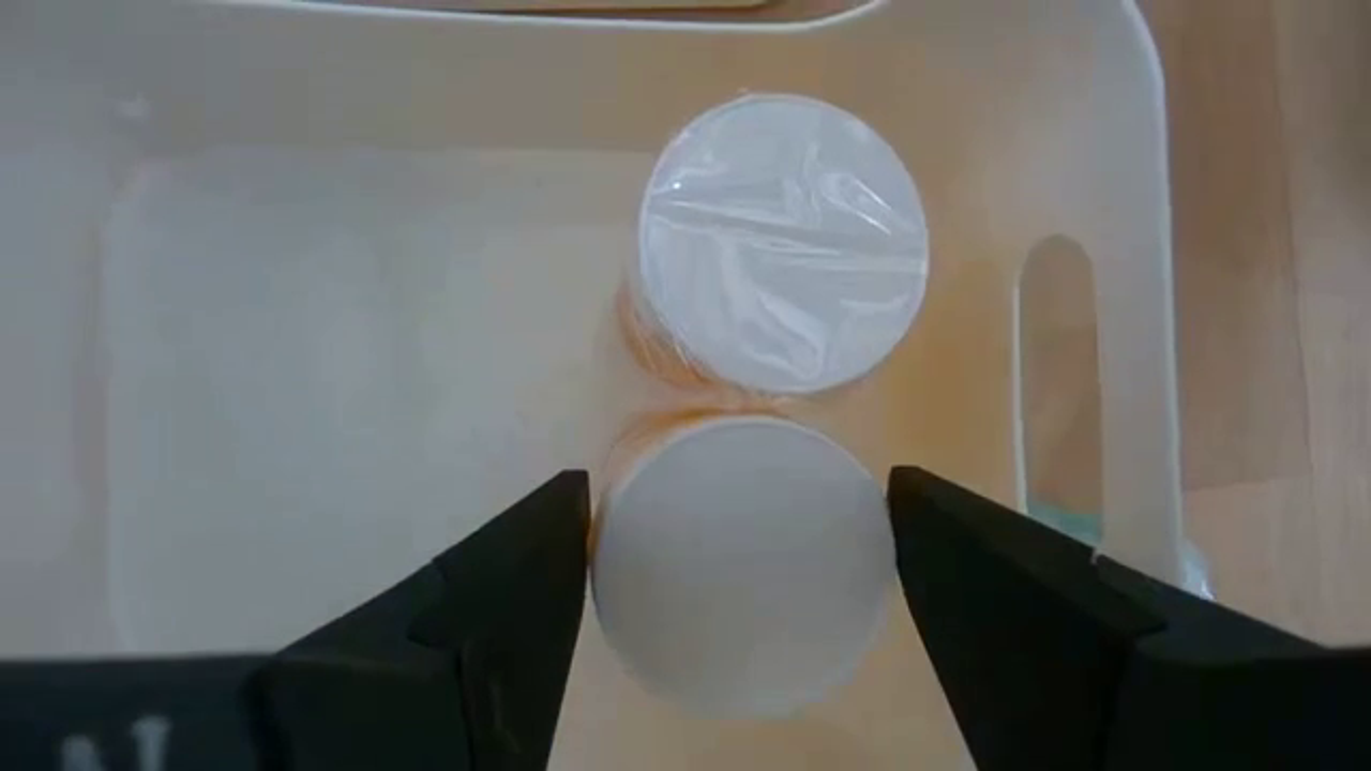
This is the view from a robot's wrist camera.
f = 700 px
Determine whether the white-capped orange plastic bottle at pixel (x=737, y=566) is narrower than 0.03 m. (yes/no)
no
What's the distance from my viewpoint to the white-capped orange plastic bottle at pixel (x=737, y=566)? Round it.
0.09 m
